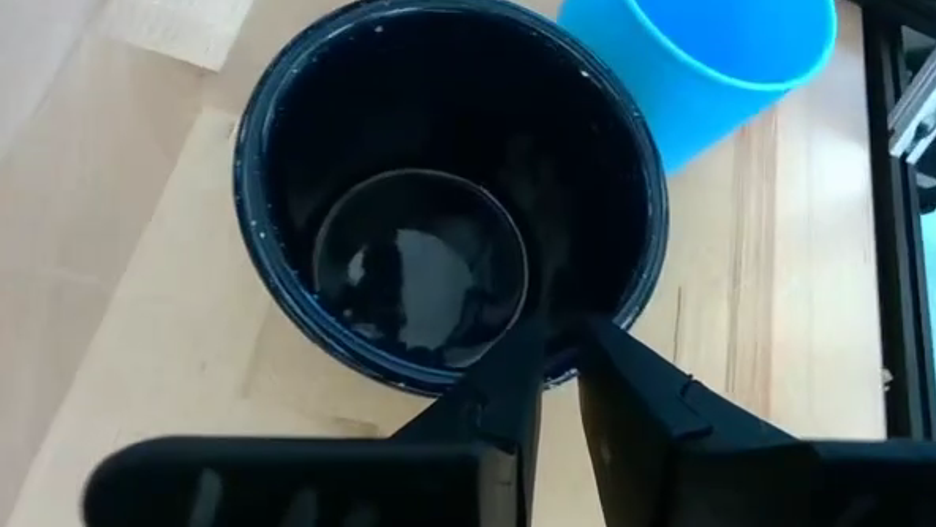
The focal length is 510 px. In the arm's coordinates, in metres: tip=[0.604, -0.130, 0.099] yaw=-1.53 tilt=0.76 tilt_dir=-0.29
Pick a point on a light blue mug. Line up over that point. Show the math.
Light blue mug: at (712, 32)
Spot straight below the gripper: (465, 386)
Gap right in the image ≈ 0.076 m
Gap up in the image ≈ 0.127 m
Image right, in the arm's axes = (cos(yaw), sin(yaw)) = (cos(-1.53), sin(-1.53)) = (0.041, -0.999)
Image up, in the arm's axes = (-sin(yaw), cos(yaw)) = (0.999, 0.041)
Move = gap right · image right + gap up · image up = 0.076 · (0.041, -0.999) + 0.127 · (0.999, 0.041) = (0.130, -0.071) m
Goal = tip + move = (0.604, -0.130) + (0.130, -0.071) = (0.734, -0.201) m
Distance to move = √(0.130² + (-0.071)²) = 0.148 m
Lined up already (within 0.02 m)? 0.148 ≥ 0.02, so no
